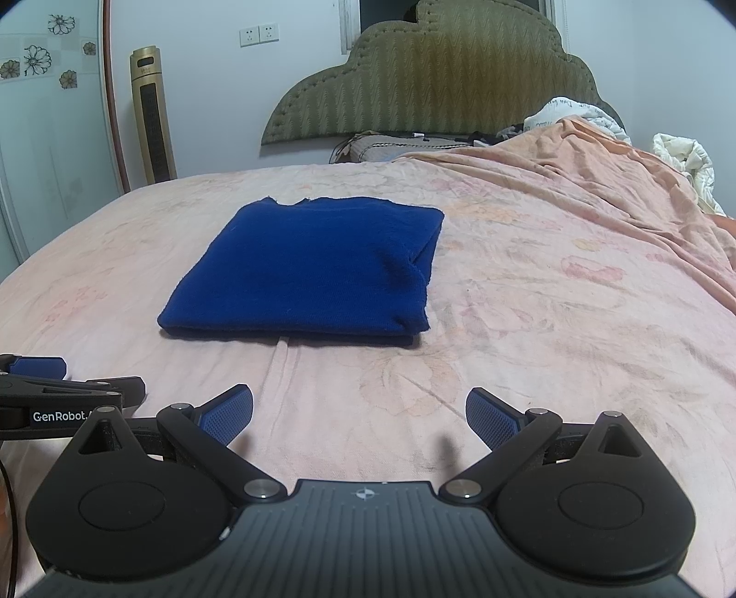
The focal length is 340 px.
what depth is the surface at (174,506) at Approximately 47mm
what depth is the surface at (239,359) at Approximately 233mm
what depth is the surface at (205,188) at Approximately 629mm
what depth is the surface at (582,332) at Approximately 232mm
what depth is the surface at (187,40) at Approximately 1010mm
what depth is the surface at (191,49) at Approximately 1040mm
